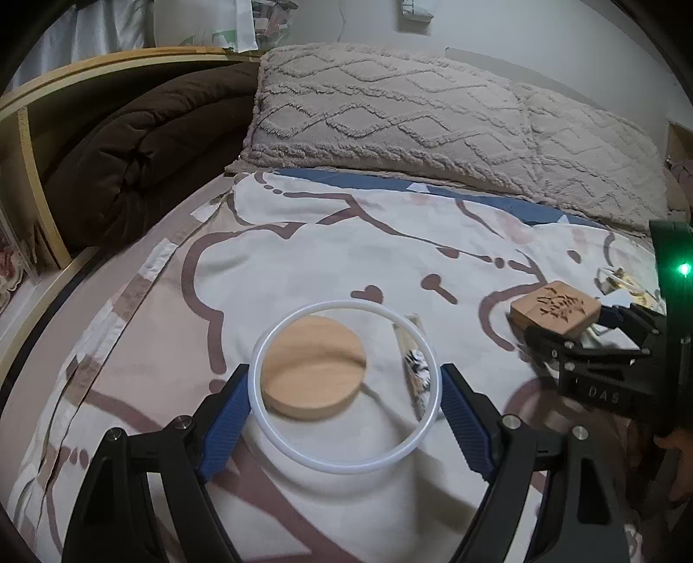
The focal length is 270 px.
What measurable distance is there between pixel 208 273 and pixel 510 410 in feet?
0.808

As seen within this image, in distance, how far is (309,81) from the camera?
411 millimetres

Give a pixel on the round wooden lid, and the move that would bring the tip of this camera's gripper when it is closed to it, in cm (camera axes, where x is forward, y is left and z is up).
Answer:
[313, 366], offset (1.5, 1.7, -0.4)

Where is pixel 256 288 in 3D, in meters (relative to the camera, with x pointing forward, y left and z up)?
(0.205, 0.070, 0.007)

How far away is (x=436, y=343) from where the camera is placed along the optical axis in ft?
0.581

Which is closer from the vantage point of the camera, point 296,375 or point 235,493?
point 235,493

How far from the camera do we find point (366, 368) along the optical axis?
0.163m

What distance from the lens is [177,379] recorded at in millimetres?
135

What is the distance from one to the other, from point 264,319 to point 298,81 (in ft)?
1.699

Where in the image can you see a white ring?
(277,442)

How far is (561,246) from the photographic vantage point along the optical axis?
0.878ft

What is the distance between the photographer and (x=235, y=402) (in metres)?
0.087

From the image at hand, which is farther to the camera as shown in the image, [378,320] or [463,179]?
[463,179]

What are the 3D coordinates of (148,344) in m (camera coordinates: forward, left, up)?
(0.143, 0.132, -0.032)

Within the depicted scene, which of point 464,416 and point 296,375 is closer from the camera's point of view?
point 464,416

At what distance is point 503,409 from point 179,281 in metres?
0.250

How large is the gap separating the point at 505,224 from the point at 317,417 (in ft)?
1.064

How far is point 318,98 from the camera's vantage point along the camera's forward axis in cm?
41.9

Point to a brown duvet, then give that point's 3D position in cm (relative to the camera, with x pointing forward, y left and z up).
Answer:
[143,143], at (23.0, 26.3, 20.2)

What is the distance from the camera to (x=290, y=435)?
0.404ft

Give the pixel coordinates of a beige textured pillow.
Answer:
[433,126]

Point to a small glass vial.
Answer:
(414, 368)
